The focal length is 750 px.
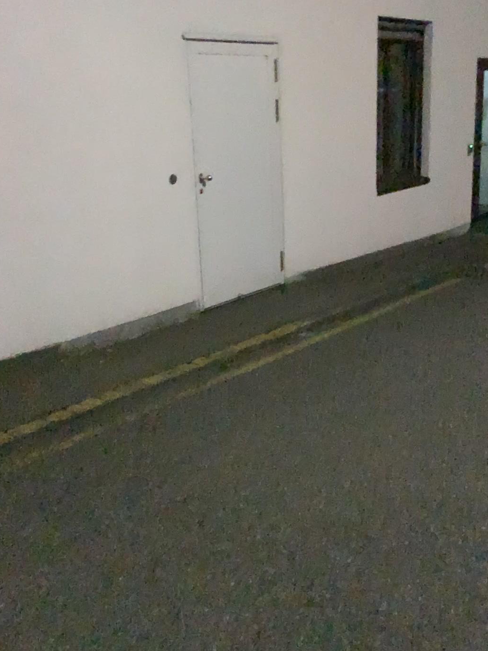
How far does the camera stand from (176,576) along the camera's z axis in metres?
2.69

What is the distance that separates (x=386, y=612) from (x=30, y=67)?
3.61 meters

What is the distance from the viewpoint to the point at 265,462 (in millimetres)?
3556

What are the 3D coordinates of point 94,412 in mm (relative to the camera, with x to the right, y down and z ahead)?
(-838, 487, 4291)

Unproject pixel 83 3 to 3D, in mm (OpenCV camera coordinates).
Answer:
(-1012, -2033, 4685)

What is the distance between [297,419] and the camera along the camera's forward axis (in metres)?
4.05

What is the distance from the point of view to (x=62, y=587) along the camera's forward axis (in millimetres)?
2665

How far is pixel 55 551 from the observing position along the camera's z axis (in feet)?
9.50

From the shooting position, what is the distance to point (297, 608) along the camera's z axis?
2.47 meters

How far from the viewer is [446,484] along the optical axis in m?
3.24

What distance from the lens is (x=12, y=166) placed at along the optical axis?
4466 mm

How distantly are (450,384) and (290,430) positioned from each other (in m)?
1.13

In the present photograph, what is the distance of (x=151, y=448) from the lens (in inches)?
149

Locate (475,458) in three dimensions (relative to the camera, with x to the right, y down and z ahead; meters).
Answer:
(1.06, 0.61, 3.45)
